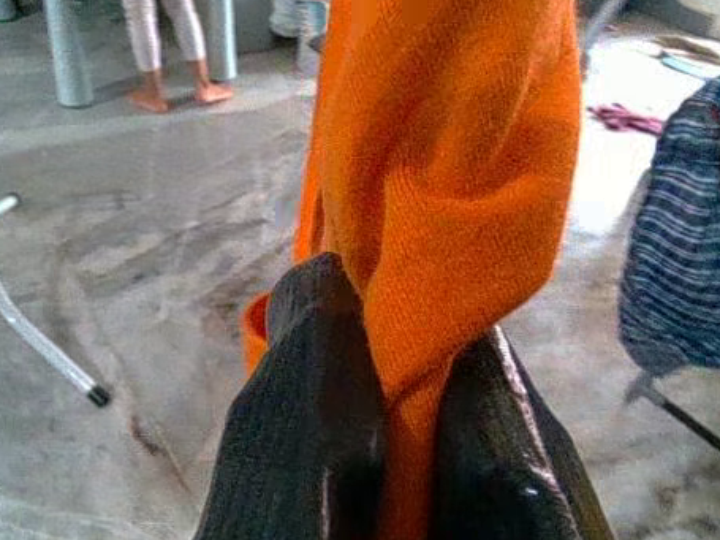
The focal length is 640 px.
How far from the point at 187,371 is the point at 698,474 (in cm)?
85.5

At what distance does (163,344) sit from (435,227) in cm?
109.6

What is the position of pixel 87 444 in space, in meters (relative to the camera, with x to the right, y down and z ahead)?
(-0.404, 0.259, 0.928)

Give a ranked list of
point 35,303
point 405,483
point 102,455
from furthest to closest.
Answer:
1. point 35,303
2. point 102,455
3. point 405,483

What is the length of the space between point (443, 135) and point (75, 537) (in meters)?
0.930

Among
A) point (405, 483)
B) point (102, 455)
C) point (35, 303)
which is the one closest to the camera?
point (405, 483)

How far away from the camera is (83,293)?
3.786 ft

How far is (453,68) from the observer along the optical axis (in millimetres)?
62

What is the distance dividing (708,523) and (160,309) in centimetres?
96.0

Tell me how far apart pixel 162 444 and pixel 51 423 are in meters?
0.172

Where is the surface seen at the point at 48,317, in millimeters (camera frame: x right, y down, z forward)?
(-546, 84, 1099)

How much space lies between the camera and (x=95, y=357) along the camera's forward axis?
1.049 m

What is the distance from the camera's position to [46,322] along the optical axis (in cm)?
108.9

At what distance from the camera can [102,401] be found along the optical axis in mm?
975

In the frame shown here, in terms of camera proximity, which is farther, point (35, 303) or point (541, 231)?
point (35, 303)

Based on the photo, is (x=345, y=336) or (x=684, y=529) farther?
(x=684, y=529)

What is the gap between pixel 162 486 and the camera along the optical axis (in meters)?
0.896

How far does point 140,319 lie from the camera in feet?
3.703

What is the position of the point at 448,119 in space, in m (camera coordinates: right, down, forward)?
(0.008, -0.014, 0.063)

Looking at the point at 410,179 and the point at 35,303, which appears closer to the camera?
the point at 410,179

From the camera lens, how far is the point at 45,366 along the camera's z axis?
3.344ft

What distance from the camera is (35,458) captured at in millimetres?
898

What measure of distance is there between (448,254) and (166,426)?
3.248 feet
